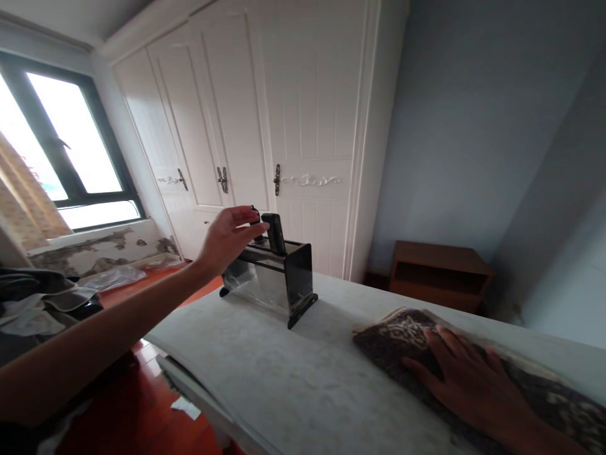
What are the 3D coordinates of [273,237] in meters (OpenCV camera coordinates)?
(-0.050, 0.023, 0.336)

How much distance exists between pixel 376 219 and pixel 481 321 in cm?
116.0

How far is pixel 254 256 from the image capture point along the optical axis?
0.388 meters

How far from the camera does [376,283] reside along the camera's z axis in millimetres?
1695

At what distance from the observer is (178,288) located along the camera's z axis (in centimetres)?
23.7

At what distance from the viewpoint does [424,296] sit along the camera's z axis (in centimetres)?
126.6

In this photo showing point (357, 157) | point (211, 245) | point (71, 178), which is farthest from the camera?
point (71, 178)

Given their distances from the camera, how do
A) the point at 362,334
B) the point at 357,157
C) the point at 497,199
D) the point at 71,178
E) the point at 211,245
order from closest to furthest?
the point at 211,245, the point at 362,334, the point at 357,157, the point at 497,199, the point at 71,178

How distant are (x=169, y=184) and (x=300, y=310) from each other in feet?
5.901

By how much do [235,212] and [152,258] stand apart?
2.434m

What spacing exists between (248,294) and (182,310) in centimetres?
16.6

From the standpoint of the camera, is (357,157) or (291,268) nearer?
(291,268)

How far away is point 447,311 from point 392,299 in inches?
4.31

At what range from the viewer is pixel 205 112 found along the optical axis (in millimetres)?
1147

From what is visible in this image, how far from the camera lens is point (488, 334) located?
37.3 centimetres

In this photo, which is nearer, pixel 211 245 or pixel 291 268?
pixel 211 245

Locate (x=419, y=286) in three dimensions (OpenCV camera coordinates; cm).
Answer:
(73.0, 49.5, 125.1)

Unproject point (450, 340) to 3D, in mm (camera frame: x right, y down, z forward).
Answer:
(246, 250, 332)

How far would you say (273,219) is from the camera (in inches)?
12.54

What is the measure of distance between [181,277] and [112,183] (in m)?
2.346

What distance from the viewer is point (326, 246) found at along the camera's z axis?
3.641ft

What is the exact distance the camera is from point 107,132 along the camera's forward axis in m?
1.634

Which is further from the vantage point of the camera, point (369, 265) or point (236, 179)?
point (369, 265)
